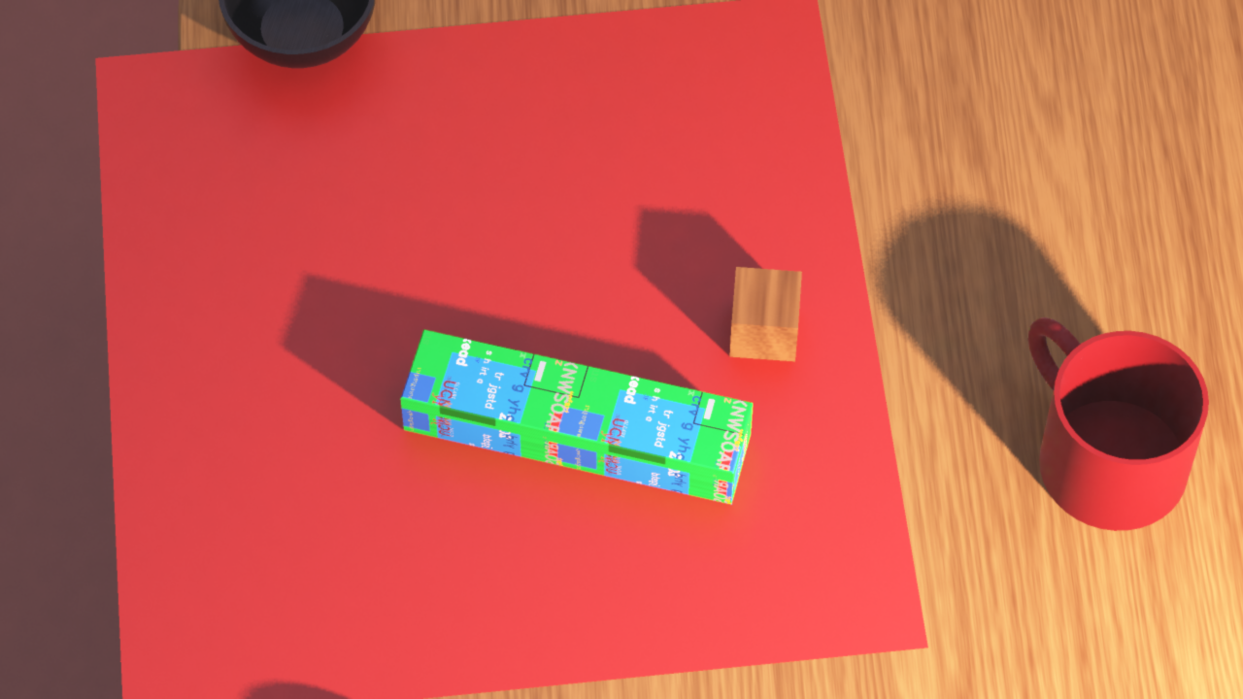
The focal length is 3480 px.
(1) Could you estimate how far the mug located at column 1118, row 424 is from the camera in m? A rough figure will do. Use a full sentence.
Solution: The depth of the mug located at column 1118, row 424 is 1.9 m.
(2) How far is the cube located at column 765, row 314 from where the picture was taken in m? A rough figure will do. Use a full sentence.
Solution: The estimated depth of the cube located at column 765, row 314 from the camera is 1.9 m.
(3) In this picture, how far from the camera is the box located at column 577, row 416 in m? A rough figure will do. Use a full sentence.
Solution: The camera is separated from the box located at column 577, row 416 by 1.9 m.
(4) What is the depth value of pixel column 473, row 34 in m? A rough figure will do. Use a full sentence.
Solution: Measured from the camera, pixel column 473, row 34 is 2.0 m away.
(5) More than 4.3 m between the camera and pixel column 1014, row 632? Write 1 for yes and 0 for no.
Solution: 0
